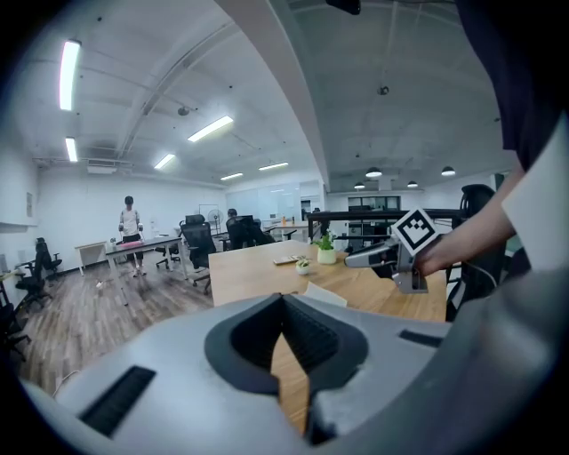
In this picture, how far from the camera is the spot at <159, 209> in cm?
383 centimetres
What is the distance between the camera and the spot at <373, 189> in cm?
594 centimetres
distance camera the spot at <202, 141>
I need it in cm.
346 centimetres
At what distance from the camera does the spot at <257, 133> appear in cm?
371 centimetres
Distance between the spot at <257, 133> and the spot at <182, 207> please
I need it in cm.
400 centimetres
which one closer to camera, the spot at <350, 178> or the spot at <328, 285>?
the spot at <328, 285>
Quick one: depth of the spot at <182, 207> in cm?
462 centimetres
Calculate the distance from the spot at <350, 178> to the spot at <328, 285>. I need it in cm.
695 centimetres
